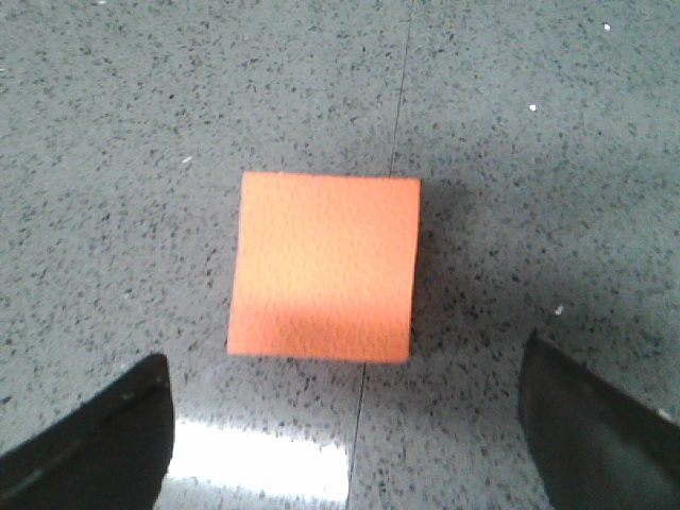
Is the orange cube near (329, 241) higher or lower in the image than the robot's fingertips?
higher
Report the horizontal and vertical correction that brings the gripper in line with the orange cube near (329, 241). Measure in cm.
0.6 centimetres left / 1.1 centimetres up
